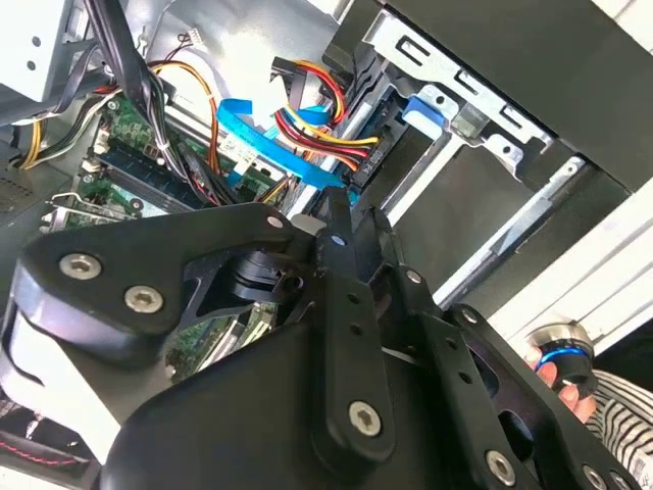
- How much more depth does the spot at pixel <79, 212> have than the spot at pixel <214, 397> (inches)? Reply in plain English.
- By about 10.6 inches.
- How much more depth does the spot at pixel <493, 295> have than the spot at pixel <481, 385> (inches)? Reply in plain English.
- By about 4.1 inches.
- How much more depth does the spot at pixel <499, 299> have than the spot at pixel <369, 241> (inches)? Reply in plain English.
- By about 1.8 inches.
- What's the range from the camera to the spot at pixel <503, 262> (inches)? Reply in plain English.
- It's about 7.0 inches away.
